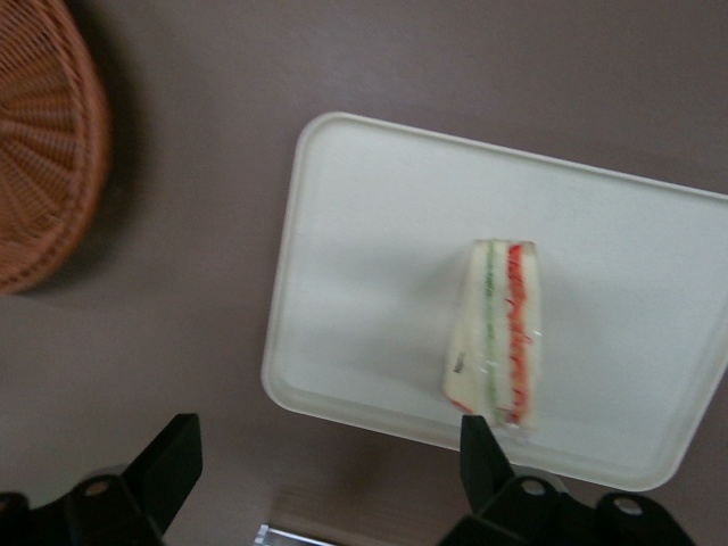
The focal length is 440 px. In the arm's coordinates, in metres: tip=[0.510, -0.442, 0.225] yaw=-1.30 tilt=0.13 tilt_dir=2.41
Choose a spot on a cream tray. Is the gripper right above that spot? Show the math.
Cream tray: pixel (375, 284)
Where the gripper would land: (378, 280)
Gap right in the image ~ -0.002 m
Gap up in the image ~ -0.005 m
Image right, in the arm's axes = (cos(yaw), sin(yaw)) = (cos(-1.30), sin(-1.30)) = (0.267, -0.964)
Image up, in the arm's axes = (-sin(yaw), cos(yaw)) = (0.964, 0.267)
Move = gap right * image right + gap up * image up = -0.002 * (0.267, -0.964) + (-0.005) * (0.964, 0.267) = (-0.005, 0.001) m
Goal = tip + move = (0.510, -0.442) + (-0.005, 0.001) = (0.505, -0.441) m
Length of the move = sqrt((-0.005)**2 + 0.001**2) = 0.005 m
Lined up (within 0.02 m)? 0.005 < 0.02, so yes
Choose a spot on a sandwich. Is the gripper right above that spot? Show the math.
Sandwich: pixel (499, 334)
Where the gripper would land: (378, 280)
Gap right in the image ~ 0.101 m
Gap up in the image ~ -0.041 m
Image right, in the arm's axes = (cos(yaw), sin(yaw)) = (cos(-1.30), sin(-1.30)) = (0.267, -0.964)
Image up, in the arm's axes = (-sin(yaw), cos(yaw)) = (0.964, 0.267)
Move = gap right * image right + gap up * image up = 0.101 * (0.267, -0.964) + (-0.041) * (0.964, 0.267) = (-0.013, -0.108) m
Goal = tip + move = (0.510, -0.442) + (-0.013, -0.108) = (0.497, -0.550) m
Length of the move = sqrt((-0.013)**2 + (-0.108)**2) = 0.109 m
Lined up (within 0.02 m)? 0.109 >= 0.02, so no
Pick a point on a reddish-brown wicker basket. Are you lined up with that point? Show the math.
Reddish-brown wicker basket: pixel (39, 170)
Where the gripper would land: (378, 280)
Gap right in the image ~ -0.288 m
Gap up in the image ~ 0.095 m
Image right, in the arm's axes = (cos(yaw), sin(yaw)) = (cos(-1.30), sin(-1.30)) = (0.267, -0.964)
Image up, in the arm's axes = (-sin(yaw), cos(yaw)) = (0.964, 0.267)
Move = gap right * image right + gap up * image up = -0.288 * (0.267, -0.964) + 0.095 * (0.964, 0.267) = (0.015, 0.303) m
Goal = tip + move = (0.510, -0.442) + (0.015, 0.303) = (0.525, -0.139) m
Length of the move = sqrt(0.015**2 + 0.303**2) = 0.303 m
Lined up (within 0.02 m)? 0.303 >= 0.02, so no
